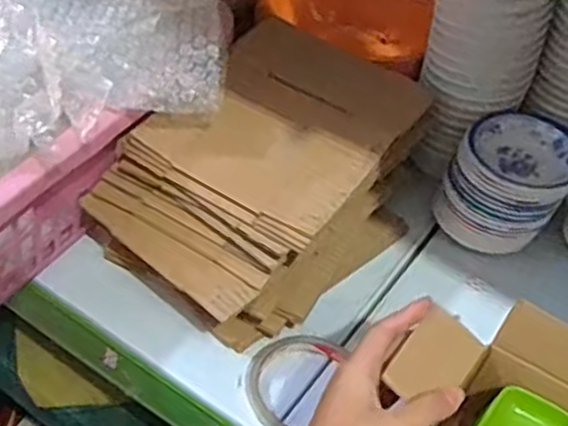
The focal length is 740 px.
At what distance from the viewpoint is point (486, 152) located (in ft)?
2.11

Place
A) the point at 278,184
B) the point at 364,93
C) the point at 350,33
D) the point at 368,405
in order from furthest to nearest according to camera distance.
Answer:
the point at 350,33
the point at 364,93
the point at 278,184
the point at 368,405

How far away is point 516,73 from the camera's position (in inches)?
26.11

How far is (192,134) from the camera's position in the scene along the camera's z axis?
561 millimetres

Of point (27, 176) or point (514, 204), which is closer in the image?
point (27, 176)

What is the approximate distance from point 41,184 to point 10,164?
2.7 centimetres

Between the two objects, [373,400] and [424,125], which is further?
[424,125]

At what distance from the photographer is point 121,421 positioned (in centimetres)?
66.1

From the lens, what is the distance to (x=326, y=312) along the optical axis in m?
0.61

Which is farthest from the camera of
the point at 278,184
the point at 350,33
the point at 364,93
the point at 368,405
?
the point at 350,33

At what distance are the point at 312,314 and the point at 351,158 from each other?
128mm

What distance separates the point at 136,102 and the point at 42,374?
0.31m

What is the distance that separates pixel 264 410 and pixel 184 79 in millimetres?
246

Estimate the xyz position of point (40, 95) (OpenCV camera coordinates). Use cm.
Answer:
(-17.2, -8.3, 50.7)

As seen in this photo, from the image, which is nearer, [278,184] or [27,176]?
[27,176]

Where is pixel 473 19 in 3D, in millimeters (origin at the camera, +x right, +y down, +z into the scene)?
(147, -153, 631)

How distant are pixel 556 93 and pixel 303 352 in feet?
1.02

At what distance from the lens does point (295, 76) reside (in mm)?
614

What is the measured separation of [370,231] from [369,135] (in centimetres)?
9.7

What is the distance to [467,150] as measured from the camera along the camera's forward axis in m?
0.63

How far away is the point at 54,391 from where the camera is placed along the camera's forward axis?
679mm

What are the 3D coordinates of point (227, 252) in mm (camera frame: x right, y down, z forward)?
(-44, 30, 548)

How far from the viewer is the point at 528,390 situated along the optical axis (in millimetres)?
506
